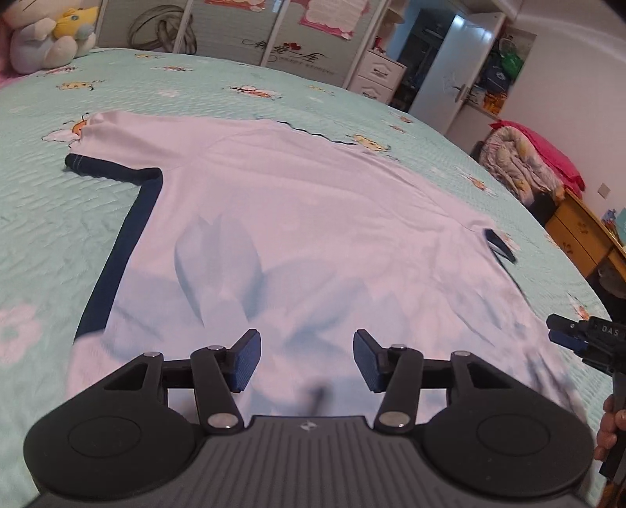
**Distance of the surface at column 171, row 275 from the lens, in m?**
0.191 m

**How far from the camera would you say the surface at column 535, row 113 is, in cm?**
166.0 cm

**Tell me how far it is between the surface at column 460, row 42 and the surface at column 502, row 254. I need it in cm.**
312.9 cm

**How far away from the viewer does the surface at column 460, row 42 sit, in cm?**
209.6 cm

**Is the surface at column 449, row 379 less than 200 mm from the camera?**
yes

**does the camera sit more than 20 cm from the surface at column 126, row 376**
no

